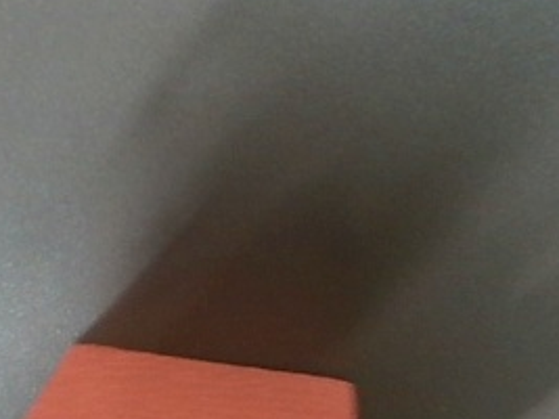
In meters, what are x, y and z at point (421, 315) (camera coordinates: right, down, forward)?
(0.028, 0.021, 0.163)

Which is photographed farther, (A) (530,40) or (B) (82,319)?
(B) (82,319)

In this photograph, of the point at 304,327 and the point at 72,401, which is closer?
the point at 72,401

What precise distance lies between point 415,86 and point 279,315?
52 mm

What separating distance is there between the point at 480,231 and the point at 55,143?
3.27 inches

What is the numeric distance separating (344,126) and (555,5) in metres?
0.041

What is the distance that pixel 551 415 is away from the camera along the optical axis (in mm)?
168

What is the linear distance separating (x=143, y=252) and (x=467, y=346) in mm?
68

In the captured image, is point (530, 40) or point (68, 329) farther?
point (68, 329)

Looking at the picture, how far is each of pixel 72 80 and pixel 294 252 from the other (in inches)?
2.12

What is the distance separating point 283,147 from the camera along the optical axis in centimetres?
15.4

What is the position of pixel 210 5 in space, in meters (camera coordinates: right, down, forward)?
(-0.013, -0.036, 0.147)

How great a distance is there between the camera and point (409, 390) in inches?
6.62

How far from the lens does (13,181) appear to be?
0.159 metres

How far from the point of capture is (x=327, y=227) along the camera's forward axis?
0.519 ft

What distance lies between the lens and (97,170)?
15.7 cm

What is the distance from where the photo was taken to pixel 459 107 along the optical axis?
150mm

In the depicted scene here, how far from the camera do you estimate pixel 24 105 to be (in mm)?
154

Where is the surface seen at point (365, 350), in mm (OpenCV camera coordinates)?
(17, 29, 166)

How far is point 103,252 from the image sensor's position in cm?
16.2

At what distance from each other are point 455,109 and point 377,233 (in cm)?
2.7
